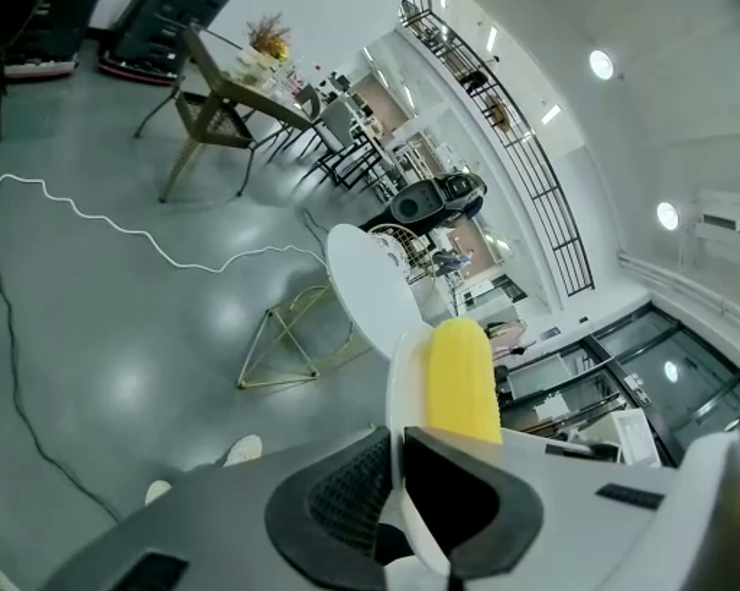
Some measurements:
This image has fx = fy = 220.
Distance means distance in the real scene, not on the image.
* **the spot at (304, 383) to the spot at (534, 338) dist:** 5.2 m.
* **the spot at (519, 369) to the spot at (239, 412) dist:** 5.4 m.
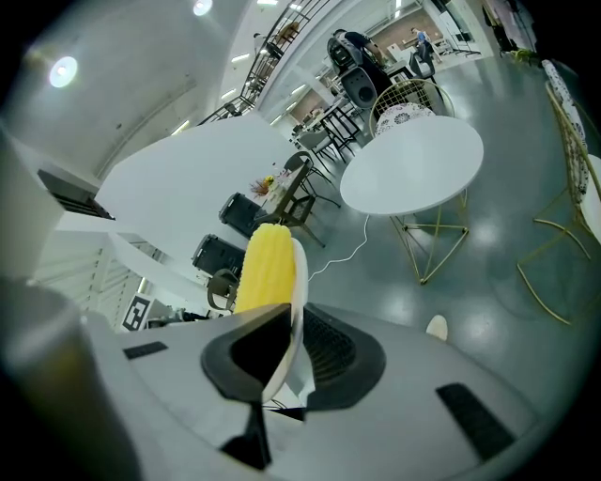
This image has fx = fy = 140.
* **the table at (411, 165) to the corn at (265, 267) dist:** 0.5 m.
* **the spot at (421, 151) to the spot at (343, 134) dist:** 3.2 m.
